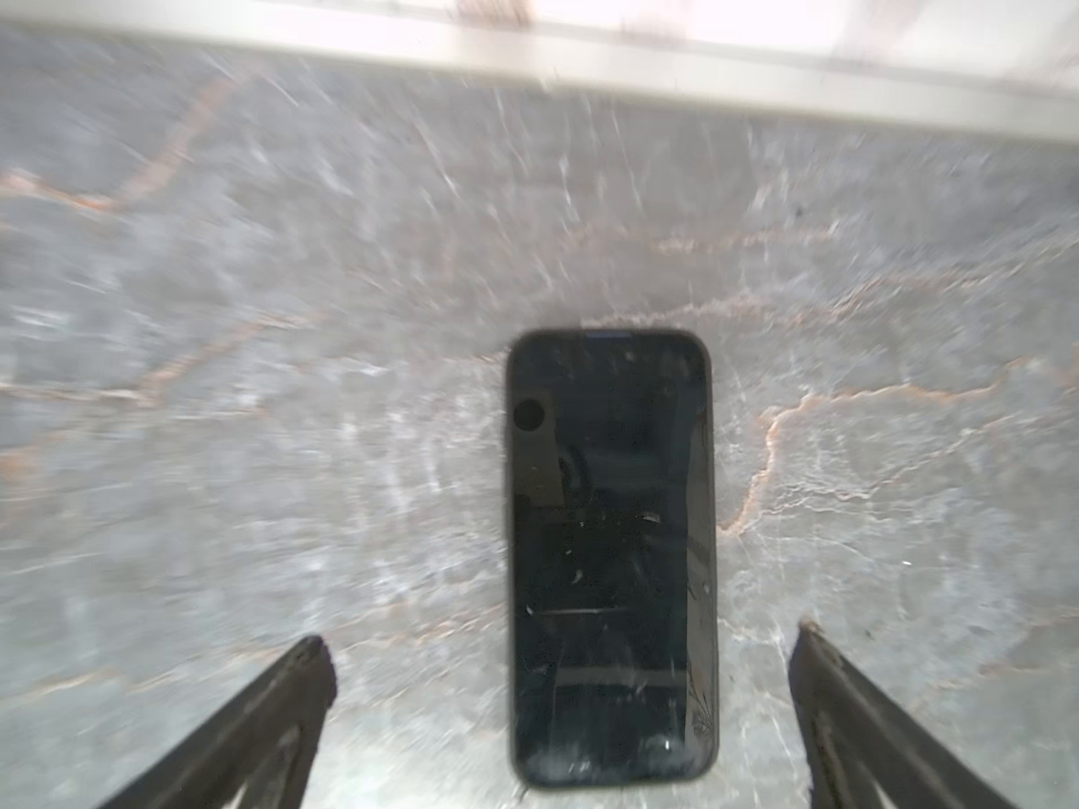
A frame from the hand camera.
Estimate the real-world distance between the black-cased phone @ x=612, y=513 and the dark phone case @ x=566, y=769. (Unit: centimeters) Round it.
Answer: 9 cm
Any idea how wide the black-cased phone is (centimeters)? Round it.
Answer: 7 cm
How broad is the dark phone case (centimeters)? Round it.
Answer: 7 cm
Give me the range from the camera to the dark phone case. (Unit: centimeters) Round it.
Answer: 17 cm
